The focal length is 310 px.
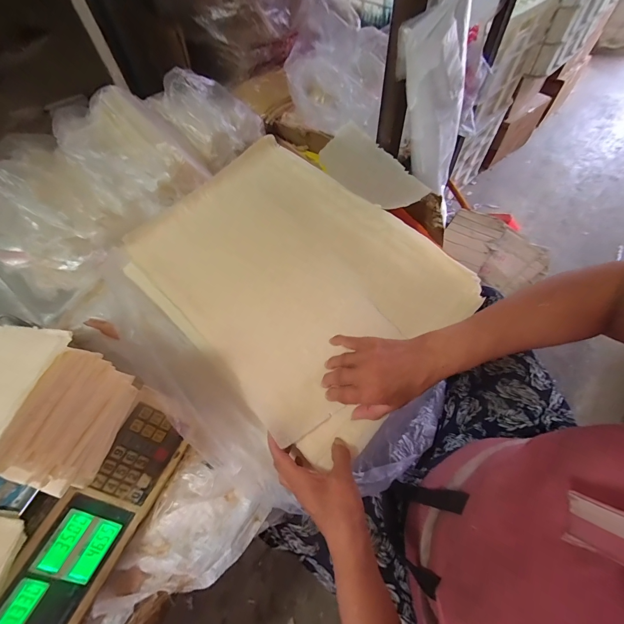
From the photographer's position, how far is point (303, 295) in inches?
19.48

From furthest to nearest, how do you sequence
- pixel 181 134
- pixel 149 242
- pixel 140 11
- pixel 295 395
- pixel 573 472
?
1. pixel 140 11
2. pixel 181 134
3. pixel 149 242
4. pixel 295 395
5. pixel 573 472

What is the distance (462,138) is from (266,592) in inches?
46.72

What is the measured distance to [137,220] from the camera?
58.5 centimetres

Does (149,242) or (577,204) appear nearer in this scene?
(149,242)

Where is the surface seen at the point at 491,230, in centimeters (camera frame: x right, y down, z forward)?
(62.4, -28.5, 107.9)

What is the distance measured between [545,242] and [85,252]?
1.52 meters

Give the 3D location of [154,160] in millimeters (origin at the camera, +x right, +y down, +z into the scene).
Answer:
(-281, -270, 552)

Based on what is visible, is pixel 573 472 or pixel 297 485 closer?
pixel 573 472

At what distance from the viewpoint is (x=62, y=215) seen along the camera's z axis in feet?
1.81

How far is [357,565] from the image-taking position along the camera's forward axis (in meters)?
0.29

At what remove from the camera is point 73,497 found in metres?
0.36

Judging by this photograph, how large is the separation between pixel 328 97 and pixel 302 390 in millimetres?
696

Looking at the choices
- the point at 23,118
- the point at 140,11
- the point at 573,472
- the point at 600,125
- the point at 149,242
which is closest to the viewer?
the point at 573,472

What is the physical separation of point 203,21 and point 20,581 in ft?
3.43

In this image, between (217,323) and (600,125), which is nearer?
(217,323)

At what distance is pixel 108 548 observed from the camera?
375mm

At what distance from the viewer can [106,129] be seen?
1.975 ft

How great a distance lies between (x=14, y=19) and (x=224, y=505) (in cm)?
126.2

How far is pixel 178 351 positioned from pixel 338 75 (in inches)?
25.70

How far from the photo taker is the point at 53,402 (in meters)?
0.28

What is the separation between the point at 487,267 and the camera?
101.7 cm

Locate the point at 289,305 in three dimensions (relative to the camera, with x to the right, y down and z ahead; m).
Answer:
(-0.035, -0.009, 0.487)
